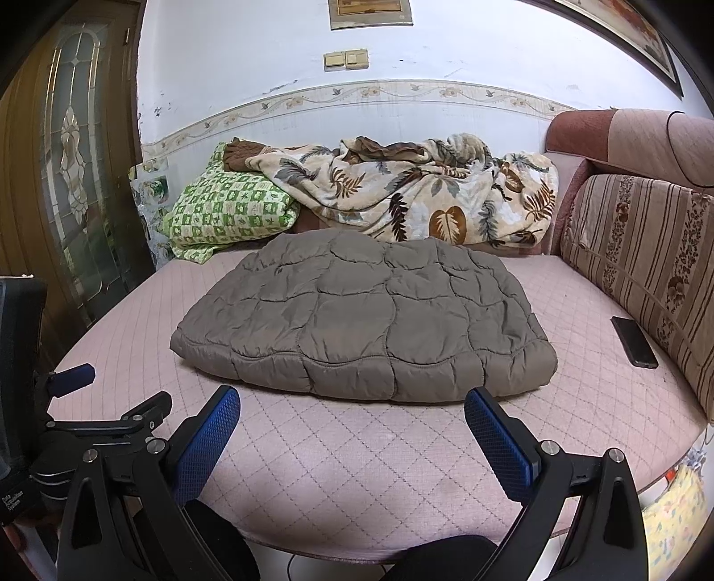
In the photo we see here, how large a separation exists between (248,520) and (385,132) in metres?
1.134

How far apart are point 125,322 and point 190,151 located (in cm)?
90.6

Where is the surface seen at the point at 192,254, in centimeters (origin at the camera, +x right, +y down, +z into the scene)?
(-55.2, -18.6, 82.0)

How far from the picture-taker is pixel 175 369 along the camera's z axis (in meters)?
0.381

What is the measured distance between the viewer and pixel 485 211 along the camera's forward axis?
2.206 ft

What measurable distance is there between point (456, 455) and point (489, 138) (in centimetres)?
108.5

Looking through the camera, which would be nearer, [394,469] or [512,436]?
[512,436]

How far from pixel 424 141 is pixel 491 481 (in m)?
0.947

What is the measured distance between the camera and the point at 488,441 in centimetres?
8.8

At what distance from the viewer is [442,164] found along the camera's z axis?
78.5cm

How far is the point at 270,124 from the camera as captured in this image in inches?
35.44

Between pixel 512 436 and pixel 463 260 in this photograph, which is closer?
pixel 512 436

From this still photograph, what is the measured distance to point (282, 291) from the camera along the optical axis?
38.5 centimetres

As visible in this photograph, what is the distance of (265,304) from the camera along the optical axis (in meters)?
0.371

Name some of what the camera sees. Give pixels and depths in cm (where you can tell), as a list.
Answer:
- dark phone [633, 342]
- leaf-print blanket [401, 191]: 73.3 cm
- striped cushion [646, 267]
- green checked pillow [222, 209]: 73.4 cm

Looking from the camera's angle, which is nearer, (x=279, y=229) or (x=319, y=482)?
(x=319, y=482)

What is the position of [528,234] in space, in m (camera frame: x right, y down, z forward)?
(0.500, -0.209, 0.648)

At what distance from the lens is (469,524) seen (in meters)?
0.181
